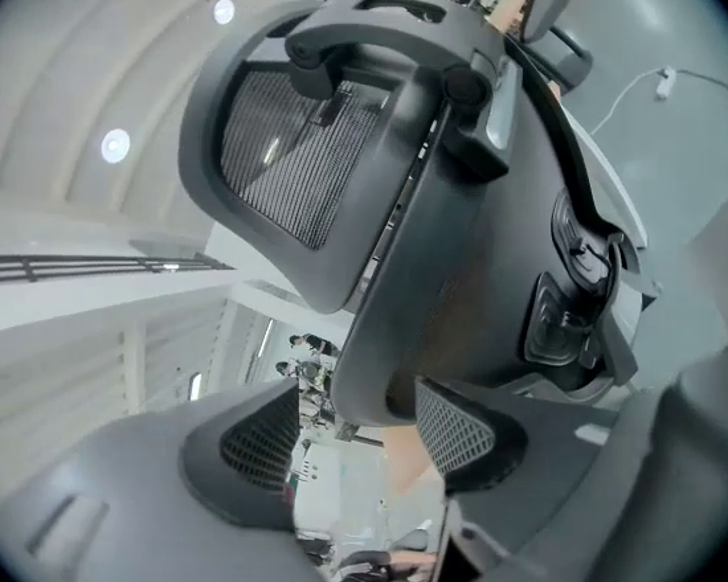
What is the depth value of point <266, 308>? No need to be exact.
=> Roughly 98 in
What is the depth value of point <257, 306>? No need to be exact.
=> Roughly 97 in
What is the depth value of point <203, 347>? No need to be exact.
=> Roughly 94 in
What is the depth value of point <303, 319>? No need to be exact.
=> Roughly 100 in
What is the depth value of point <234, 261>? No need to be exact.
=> Roughly 125 in
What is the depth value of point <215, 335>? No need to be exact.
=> Roughly 105 in
